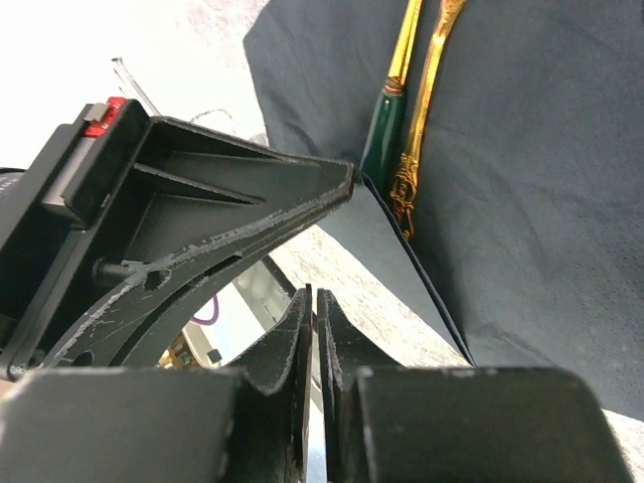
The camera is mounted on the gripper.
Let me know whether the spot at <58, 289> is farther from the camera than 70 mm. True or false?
True
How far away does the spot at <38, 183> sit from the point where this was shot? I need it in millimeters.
125
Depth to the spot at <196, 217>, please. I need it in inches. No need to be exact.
6
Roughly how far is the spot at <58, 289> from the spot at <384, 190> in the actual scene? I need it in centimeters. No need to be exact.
13
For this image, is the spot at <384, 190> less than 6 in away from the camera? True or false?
False
